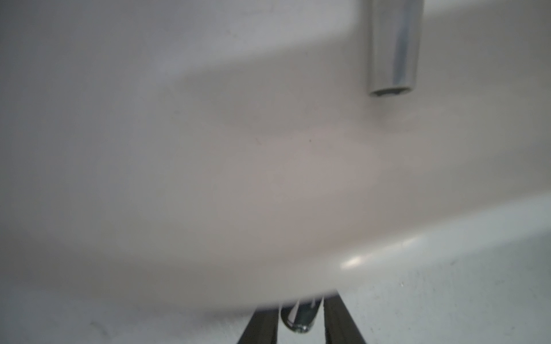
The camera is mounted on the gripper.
Point (193, 294) is at a depth of 3.8 in.
Going straight from point (193, 294) to point (308, 125) covers 3.7 in.
Taking depth into account, point (212, 309) and point (254, 111) are 3.6 in apart.
